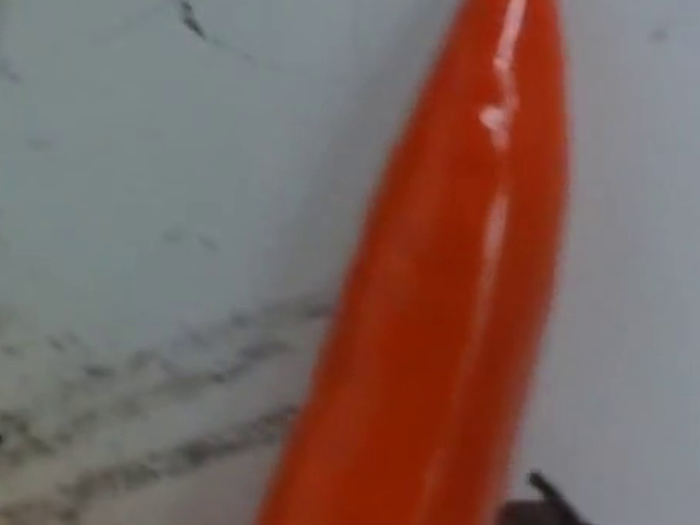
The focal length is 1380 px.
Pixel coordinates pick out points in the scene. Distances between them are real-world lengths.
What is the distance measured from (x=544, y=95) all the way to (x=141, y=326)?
70mm

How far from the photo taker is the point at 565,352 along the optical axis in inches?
7.90

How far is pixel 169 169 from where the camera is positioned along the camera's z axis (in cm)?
20.7

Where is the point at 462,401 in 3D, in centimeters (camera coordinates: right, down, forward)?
(1.4, 1.7, 17.1)

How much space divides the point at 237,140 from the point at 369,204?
30mm

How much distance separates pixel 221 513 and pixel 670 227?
0.077 metres

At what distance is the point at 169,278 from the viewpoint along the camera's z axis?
0.676ft

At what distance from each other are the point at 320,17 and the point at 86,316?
0.186 ft

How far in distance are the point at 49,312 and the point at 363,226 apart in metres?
0.054

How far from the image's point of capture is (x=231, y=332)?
0.672ft

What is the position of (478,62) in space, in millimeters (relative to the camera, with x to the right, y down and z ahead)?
(17, -26, 178)

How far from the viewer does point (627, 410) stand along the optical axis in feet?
0.654

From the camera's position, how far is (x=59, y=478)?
0.206 m

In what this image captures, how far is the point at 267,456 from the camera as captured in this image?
204mm

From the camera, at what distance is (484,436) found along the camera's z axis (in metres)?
0.173

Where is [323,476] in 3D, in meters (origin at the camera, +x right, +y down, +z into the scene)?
(-0.003, 0.027, 0.172)

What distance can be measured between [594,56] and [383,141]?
0.033 meters

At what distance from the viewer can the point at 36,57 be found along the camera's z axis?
20.9 cm
